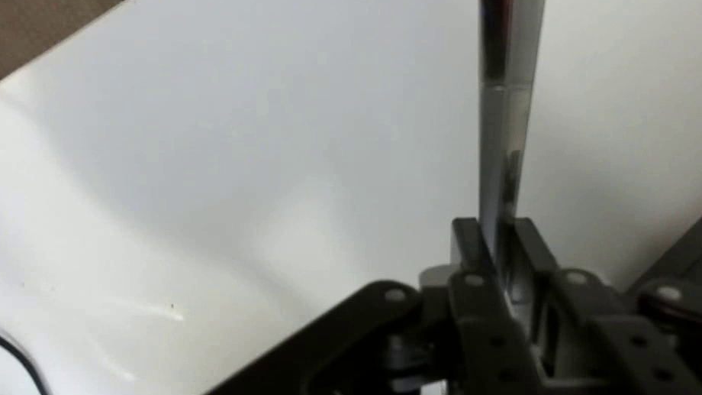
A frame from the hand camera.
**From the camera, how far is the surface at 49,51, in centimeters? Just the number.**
40.7

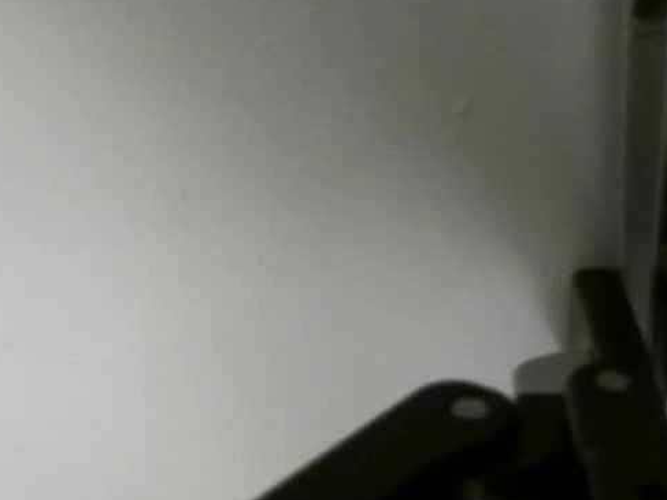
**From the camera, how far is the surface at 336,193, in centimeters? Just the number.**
16.6

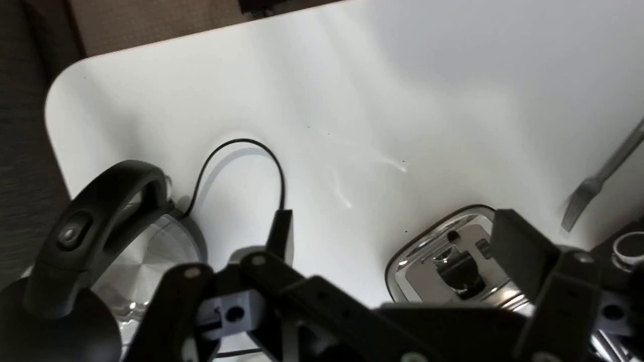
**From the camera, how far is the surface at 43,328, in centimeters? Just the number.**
28.8

